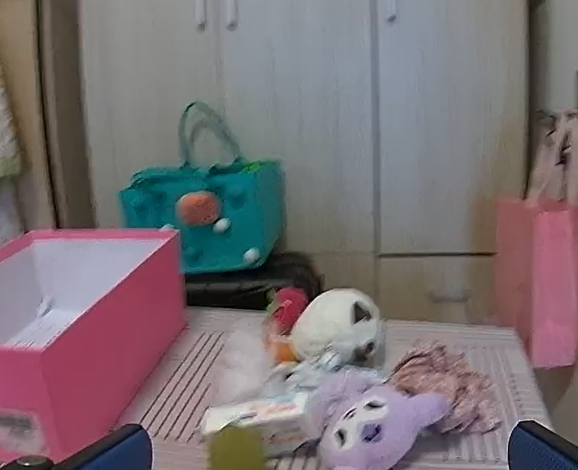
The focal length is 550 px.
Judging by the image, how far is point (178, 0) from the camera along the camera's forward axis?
3.959 feet

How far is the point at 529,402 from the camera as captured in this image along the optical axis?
1.452 ft

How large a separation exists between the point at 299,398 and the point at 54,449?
0.186m

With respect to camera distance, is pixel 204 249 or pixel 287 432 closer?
pixel 287 432

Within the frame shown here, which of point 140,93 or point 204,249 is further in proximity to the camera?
point 140,93

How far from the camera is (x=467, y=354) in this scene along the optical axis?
0.540 meters

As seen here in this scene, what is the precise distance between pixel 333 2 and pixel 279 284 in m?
0.640

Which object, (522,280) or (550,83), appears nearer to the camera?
(522,280)

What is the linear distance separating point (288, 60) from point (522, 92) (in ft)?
1.778

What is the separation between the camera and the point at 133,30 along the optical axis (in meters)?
1.236

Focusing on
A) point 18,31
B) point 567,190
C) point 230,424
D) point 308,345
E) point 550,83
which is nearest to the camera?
point 230,424

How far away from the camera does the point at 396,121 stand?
4.043ft

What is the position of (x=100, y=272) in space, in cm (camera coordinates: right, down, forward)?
(-22.4, 4.0, 63.1)

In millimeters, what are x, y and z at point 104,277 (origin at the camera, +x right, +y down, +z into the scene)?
(-219, 47, 632)

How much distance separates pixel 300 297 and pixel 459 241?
82.4 centimetres

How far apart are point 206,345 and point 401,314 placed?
865 mm

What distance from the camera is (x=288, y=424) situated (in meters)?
0.366

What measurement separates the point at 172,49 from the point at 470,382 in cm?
108.1

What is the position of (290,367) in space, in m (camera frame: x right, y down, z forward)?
(0.001, 0.116, 0.478)

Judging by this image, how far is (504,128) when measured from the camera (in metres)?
1.207

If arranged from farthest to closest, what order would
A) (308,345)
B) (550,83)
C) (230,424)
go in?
(550,83)
(308,345)
(230,424)

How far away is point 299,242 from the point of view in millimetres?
1332

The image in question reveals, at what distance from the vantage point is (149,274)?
520mm
